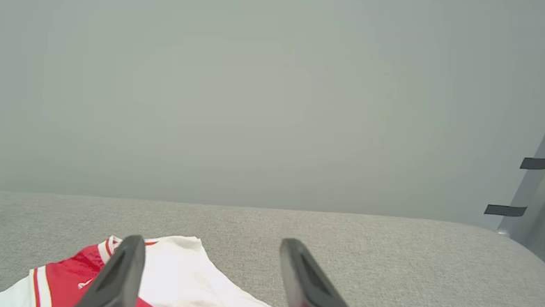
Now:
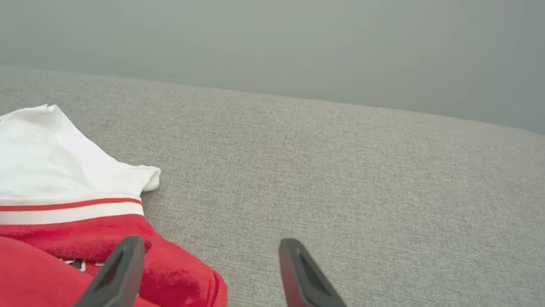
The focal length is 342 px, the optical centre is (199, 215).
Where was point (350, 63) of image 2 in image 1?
[306, 176]
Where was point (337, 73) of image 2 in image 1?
[298, 184]
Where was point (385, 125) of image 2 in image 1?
[332, 227]
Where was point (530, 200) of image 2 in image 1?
[450, 281]
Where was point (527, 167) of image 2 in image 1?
[449, 253]
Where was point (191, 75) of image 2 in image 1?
[177, 190]
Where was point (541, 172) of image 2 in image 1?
[460, 257]
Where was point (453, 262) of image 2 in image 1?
out of view
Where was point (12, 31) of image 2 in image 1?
[26, 160]
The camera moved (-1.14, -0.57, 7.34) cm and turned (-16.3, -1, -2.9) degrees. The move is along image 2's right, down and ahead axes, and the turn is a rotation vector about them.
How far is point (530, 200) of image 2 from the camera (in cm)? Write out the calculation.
Match in image 1: (450, 281)
Lens distortion: too large to triangulate
Depth ~ 27.2 cm
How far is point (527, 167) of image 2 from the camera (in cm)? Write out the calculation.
Match in image 1: (449, 253)
Lens distortion: too large to triangulate
Depth ~ 30.5 cm
